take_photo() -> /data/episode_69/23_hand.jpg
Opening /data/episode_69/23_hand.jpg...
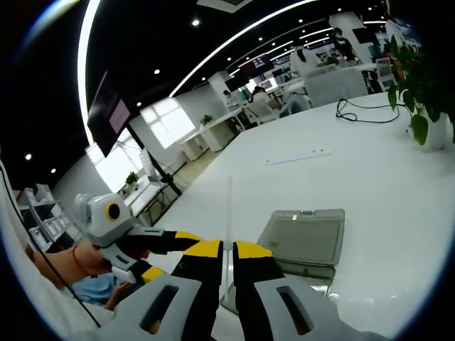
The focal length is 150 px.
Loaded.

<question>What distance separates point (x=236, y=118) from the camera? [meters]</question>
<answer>3.88</answer>
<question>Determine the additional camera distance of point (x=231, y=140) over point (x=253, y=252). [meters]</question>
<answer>4.24</answer>
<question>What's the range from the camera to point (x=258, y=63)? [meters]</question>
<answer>2.09</answer>
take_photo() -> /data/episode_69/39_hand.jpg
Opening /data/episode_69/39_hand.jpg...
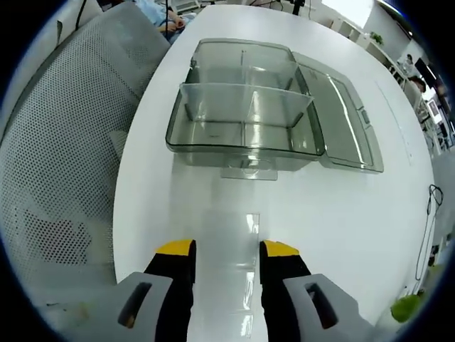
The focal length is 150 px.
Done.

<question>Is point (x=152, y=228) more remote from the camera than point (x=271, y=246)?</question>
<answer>yes</answer>
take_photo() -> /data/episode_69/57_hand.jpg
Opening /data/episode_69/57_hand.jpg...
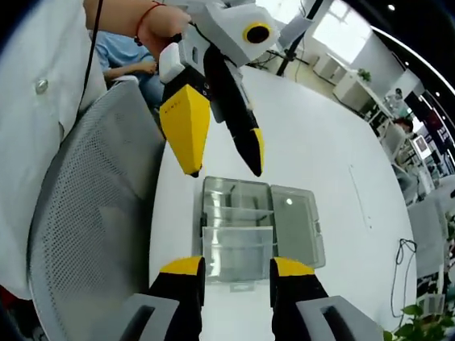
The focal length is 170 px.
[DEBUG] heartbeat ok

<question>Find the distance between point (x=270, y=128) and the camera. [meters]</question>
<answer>0.46</answer>
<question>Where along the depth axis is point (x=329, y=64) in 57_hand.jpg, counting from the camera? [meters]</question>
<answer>3.23</answer>
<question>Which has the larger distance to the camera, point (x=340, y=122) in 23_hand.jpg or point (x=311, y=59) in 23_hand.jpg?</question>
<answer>point (x=311, y=59) in 23_hand.jpg</answer>
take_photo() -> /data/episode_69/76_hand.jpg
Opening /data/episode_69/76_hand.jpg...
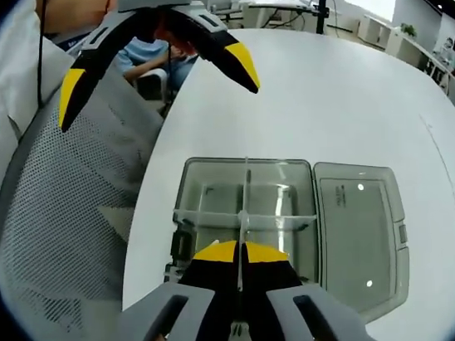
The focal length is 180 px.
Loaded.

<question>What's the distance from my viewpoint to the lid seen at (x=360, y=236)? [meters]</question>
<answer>0.12</answer>
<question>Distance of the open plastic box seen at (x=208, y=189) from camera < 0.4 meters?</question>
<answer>yes</answer>
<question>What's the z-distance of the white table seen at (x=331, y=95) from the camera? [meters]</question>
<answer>0.26</answer>
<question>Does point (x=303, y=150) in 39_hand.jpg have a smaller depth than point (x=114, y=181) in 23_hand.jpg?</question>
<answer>yes</answer>
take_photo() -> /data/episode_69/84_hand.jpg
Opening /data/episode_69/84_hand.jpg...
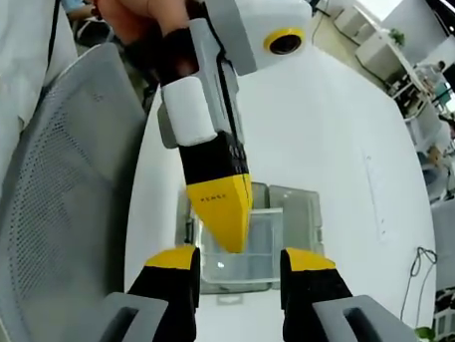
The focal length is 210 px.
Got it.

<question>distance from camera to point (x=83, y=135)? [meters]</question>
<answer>0.21</answer>
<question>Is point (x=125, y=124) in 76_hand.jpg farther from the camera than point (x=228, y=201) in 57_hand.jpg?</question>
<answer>no</answer>
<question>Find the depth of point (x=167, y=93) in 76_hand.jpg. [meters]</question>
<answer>0.88</answer>
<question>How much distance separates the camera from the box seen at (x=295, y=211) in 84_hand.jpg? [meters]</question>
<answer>0.34</answer>
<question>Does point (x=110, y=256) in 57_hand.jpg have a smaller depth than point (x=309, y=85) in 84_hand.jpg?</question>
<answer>yes</answer>
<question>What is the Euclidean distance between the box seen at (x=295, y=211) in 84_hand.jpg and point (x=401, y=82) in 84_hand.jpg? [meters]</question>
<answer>4.34</answer>
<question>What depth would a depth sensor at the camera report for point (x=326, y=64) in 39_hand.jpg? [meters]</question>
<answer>0.20</answer>
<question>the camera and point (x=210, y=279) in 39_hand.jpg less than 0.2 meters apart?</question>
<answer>yes</answer>
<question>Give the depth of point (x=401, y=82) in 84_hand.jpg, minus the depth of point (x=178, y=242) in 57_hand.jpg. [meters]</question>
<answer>2.47</answer>
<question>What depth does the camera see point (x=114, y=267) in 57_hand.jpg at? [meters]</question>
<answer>0.17</answer>
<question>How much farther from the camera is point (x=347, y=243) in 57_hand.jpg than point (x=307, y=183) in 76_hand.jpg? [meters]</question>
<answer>0.18</answer>
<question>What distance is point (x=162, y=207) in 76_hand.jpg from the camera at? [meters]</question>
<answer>0.19</answer>
